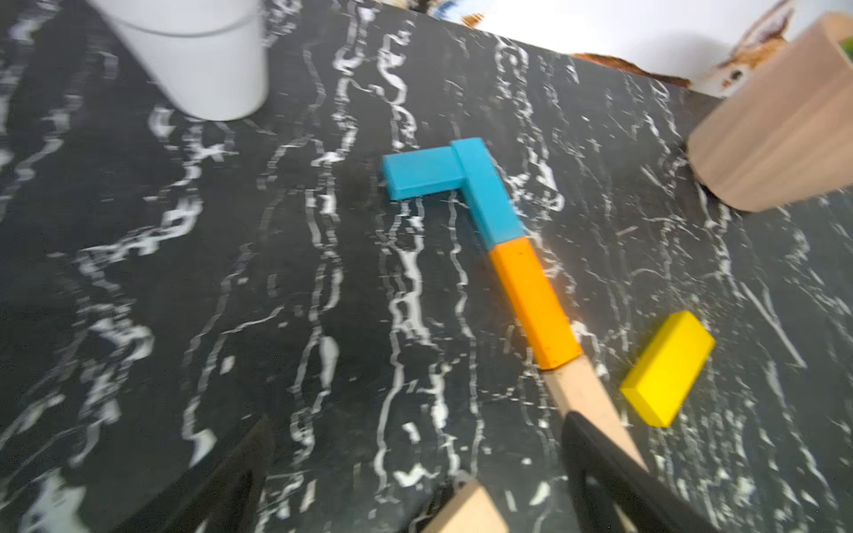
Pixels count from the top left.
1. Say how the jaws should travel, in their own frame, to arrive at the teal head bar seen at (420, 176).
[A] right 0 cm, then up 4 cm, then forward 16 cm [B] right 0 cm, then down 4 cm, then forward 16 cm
A
